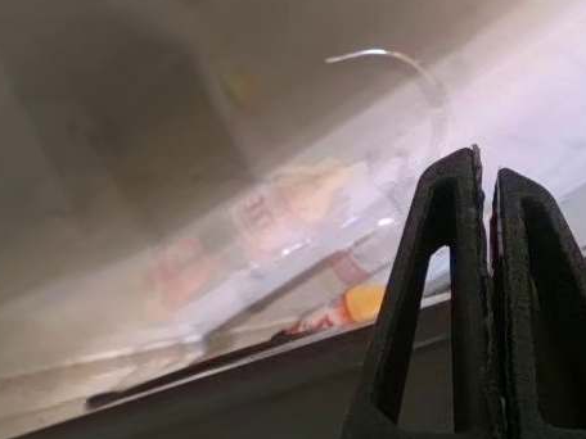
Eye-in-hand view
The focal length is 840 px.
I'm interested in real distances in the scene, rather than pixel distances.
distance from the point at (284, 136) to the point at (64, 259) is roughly 4.8 in
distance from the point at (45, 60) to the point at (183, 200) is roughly 6.7 in
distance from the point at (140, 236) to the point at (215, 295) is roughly 8.7 in
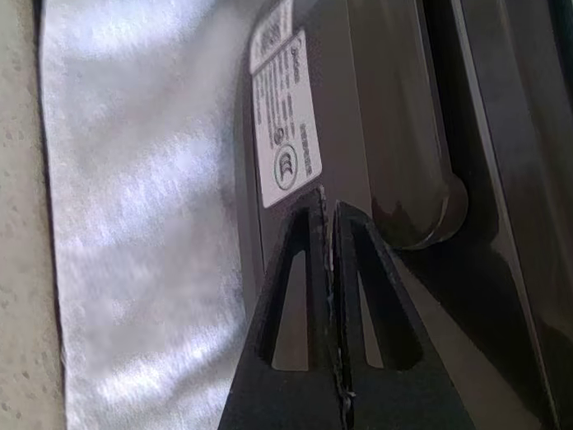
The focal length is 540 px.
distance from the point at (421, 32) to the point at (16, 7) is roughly 7.8 in
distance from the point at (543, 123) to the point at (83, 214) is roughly 6.8 in
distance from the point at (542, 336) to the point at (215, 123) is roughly 7.4 in
